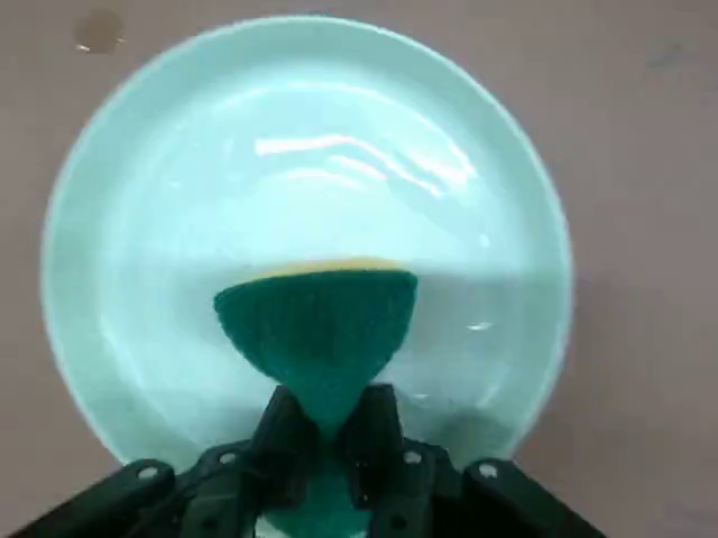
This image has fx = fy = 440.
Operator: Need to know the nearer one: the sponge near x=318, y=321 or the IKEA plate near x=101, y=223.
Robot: the sponge
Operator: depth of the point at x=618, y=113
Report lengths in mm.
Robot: 156 mm
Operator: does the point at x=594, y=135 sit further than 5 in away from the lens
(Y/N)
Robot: Y
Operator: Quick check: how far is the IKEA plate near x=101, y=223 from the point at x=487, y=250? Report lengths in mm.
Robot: 143 mm
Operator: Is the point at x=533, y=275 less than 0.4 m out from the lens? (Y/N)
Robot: Y
